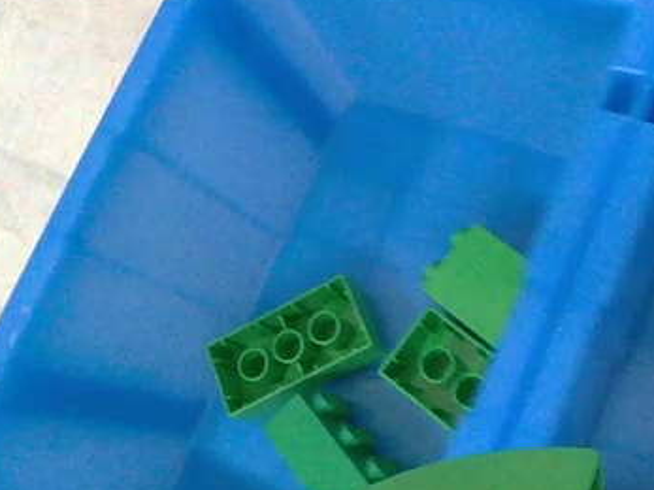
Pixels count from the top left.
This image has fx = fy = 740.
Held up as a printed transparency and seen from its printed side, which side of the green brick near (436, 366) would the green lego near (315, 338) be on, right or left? left
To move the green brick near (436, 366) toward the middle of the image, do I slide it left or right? left
